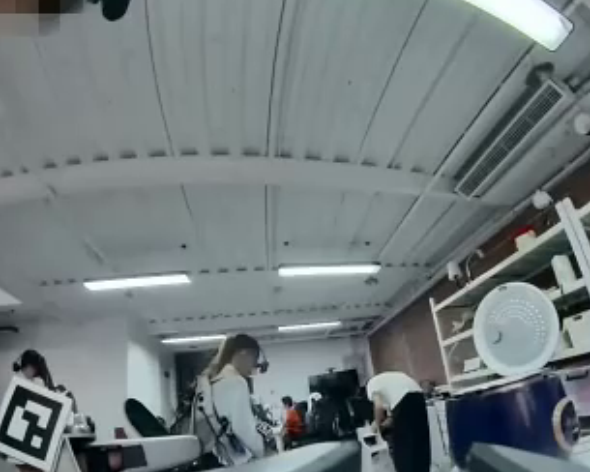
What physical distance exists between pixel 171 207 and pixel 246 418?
7.045 ft

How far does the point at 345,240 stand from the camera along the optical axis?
11.858 feet

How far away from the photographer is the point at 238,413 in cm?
138.2

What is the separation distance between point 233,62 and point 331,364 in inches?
200.24

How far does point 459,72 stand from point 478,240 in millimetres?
2050

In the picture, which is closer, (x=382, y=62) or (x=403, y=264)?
(x=382, y=62)

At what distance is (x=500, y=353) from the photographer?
0.613 m

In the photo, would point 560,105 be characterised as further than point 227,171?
No

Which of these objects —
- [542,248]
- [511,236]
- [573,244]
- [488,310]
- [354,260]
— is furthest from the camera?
[354,260]

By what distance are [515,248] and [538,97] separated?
1572 millimetres

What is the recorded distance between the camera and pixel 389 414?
7.255ft

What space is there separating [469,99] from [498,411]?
2.186 metres

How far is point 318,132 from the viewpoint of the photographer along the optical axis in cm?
225.4

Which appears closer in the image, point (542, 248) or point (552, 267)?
point (542, 248)

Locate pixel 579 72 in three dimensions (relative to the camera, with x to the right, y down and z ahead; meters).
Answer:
(1.868, -1.375, 1.404)

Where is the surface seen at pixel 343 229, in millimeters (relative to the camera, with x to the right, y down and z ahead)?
(540, -86, 3392)

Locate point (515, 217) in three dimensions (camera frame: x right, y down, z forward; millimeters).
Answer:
(2174, -294, 2428)

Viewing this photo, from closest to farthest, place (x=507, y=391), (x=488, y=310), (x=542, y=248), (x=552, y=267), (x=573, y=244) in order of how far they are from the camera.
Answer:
(x=507, y=391), (x=488, y=310), (x=573, y=244), (x=542, y=248), (x=552, y=267)

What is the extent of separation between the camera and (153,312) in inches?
203.73

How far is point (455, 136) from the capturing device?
216.3 cm

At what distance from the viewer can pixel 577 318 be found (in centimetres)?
120.4

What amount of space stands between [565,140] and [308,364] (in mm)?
5280

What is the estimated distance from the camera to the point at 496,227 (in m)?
2.669
